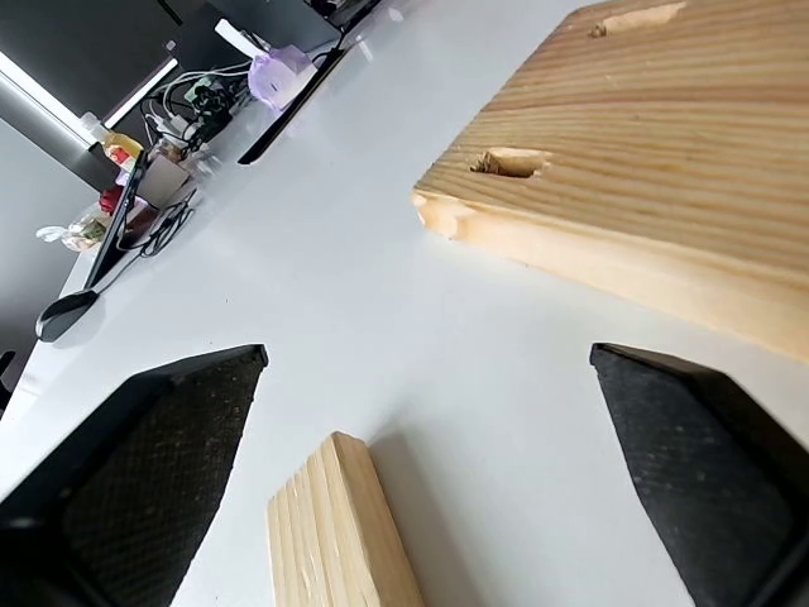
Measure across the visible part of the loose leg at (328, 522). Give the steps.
Actual size ~ 4.2 cm
Edge pixels: (268, 527), (392, 518)
Size in pixels = sqrt((392 - 268)**2 + (527 - 518)**2) = 124 px
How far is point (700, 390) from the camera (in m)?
0.062
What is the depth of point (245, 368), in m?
0.088
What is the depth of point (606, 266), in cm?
12.4
